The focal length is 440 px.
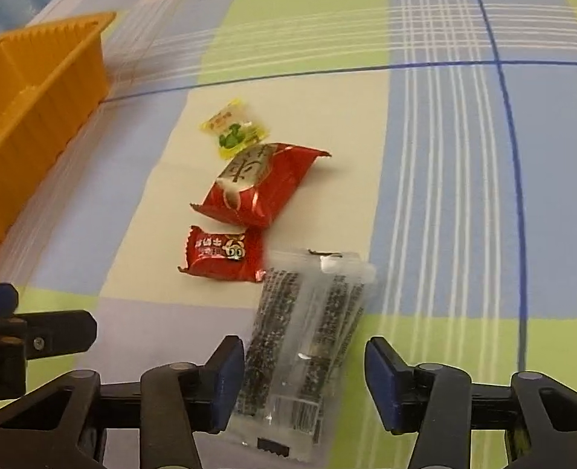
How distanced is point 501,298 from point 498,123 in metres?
0.108

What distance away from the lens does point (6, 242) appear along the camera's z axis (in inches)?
11.68

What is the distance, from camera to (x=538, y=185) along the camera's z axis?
20.3 cm

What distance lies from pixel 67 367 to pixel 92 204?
11.5 centimetres

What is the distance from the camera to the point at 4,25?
3.022ft

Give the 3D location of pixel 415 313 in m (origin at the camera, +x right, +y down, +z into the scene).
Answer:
(0.054, 0.034, 0.187)

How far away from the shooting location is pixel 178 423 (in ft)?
0.238

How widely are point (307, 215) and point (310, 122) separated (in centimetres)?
6.9

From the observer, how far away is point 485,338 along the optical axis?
0.565 feet

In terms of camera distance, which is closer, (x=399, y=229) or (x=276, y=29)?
(x=399, y=229)

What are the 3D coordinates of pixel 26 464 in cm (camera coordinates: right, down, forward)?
(-4.0, 3.5, 5.4)

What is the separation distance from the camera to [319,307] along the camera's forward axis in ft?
0.586

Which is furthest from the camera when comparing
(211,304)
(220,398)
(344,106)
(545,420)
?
(344,106)

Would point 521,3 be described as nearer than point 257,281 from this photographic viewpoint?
No

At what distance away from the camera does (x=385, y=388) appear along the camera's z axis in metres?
0.102

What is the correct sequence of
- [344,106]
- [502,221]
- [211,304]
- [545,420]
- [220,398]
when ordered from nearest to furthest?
[545,420]
[220,398]
[502,221]
[211,304]
[344,106]

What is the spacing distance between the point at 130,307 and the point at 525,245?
20.2cm

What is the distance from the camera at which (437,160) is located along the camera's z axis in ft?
0.751

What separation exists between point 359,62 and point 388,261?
15.5cm

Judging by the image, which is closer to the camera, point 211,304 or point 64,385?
point 64,385

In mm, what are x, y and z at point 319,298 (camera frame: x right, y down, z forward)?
(12, 26, 180)

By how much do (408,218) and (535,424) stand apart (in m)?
0.156

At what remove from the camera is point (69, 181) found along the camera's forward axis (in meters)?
0.311
